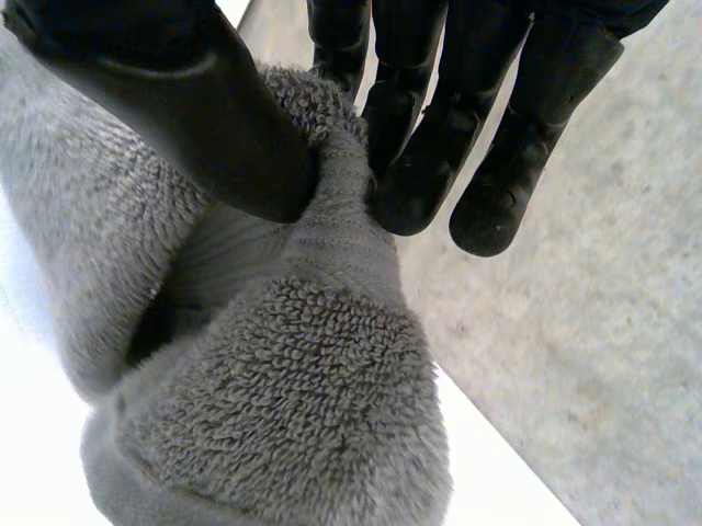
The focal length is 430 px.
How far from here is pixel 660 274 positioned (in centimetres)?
55.8

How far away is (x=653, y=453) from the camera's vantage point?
575mm

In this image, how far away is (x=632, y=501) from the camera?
1.939 ft

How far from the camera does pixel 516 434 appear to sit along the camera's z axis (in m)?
0.673

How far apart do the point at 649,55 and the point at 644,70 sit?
19 mm

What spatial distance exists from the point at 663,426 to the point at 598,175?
34.6 cm

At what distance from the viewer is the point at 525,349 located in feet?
2.156

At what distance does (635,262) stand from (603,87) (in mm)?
241

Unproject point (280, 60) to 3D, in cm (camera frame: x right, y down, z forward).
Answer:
(-13.8, -41.1, 89.0)

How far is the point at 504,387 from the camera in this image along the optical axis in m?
0.678

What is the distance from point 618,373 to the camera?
59.1 centimetres

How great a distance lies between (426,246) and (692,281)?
36.4cm

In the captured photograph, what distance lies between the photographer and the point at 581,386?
61.7 cm

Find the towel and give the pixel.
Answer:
(296, 406)

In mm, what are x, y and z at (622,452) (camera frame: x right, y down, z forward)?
(382, 268, 594)
